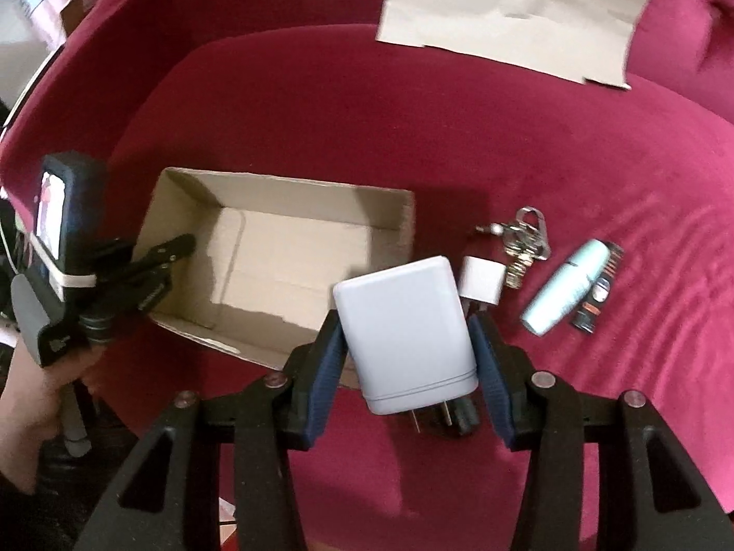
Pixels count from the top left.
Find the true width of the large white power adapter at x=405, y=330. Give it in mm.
41
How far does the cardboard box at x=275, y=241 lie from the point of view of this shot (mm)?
246
